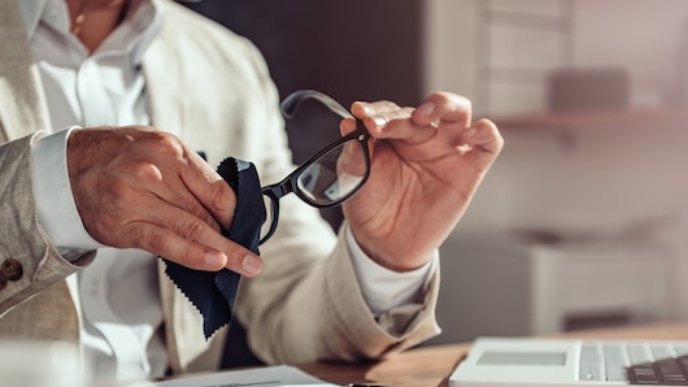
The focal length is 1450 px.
Q1. What's the z-distance of the dark microfiber cloth from the camera, in centimetres? Use a full sentence.
A1. The dark microfiber cloth is at a depth of 88.3cm.

Q2. Is the spot at pixel (349, 131) farther from the camera than the spot at pixel (92, 347), or is it the other way around? Use a full sentence.
A2. Of the spot at pixel (349, 131) and the spot at pixel (92, 347), the one farther from the camera is the spot at pixel (92, 347).

Q3. Depth reading at the eyeglasses, in centimetres? Use a full sentence.
A3. In camera coordinates, the eyeglasses has a depth of 99.4cm.

Q4. What's the camera's distance to the spot at pixel (17, 185), in centimetres? Use a full sentence.
A4. From the viewpoint of this photo, the spot at pixel (17, 185) is 87.4cm away.

